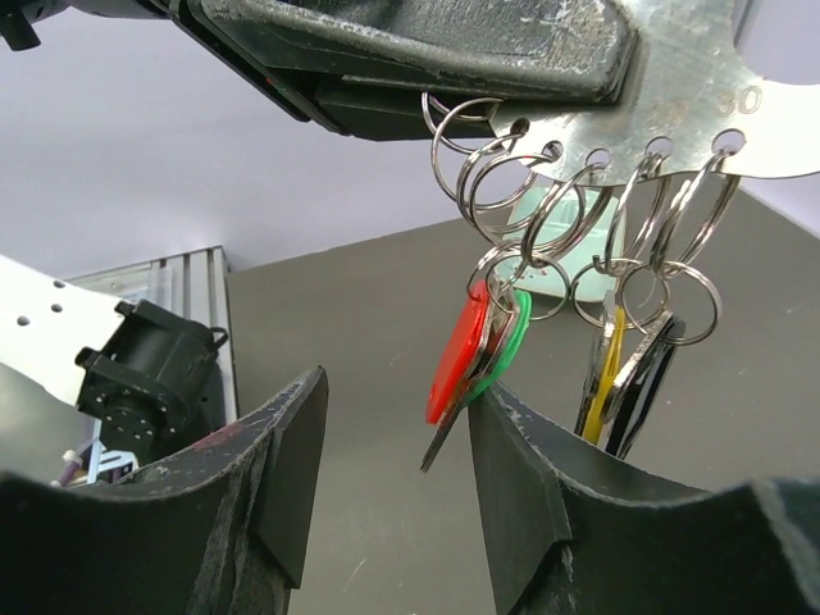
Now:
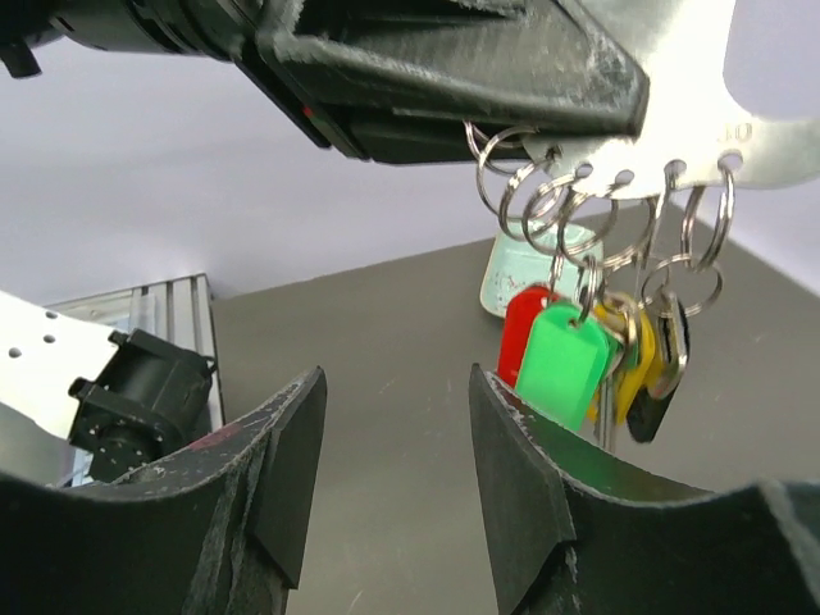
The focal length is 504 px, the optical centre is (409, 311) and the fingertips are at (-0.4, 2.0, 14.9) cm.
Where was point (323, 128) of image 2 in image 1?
[291, 99]
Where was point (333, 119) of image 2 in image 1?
[294, 88]
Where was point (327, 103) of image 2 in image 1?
[277, 67]
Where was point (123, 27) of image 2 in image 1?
out of view
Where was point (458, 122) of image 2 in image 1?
[413, 90]
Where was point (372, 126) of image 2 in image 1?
[336, 95]
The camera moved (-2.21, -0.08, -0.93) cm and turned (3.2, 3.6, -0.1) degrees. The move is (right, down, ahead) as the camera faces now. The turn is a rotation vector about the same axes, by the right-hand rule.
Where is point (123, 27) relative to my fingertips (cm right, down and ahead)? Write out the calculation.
In image 1: out of view, so can't triangulate
Depth by eye: about 16.8 cm
Right of the camera: about -9.7 cm
Down from the camera: about -9.6 cm
From the fingertips = (right, down, depth) - fingertips = (-9.7, -9.6, 16.8) - (-0.4, 2.0, 14.9) = (-9.3, -11.6, 1.9) cm
Would the fingertips close on that exact spot? no
